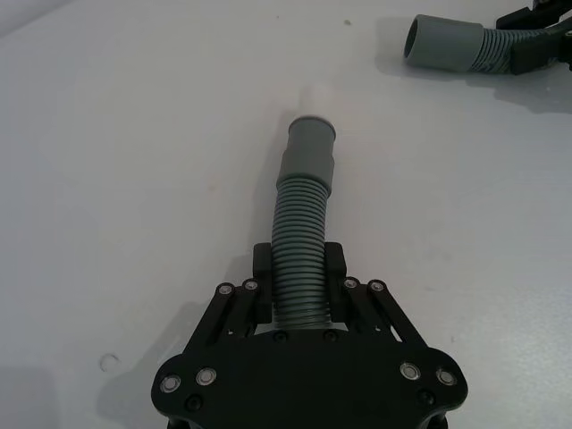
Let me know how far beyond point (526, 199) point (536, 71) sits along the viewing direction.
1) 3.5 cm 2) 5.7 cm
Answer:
2
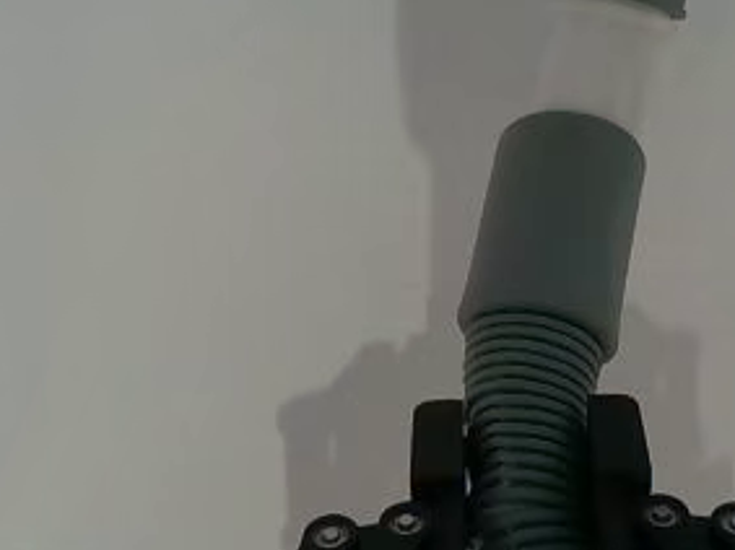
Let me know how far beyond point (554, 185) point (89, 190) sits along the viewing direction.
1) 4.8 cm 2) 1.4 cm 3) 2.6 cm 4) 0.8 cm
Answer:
1
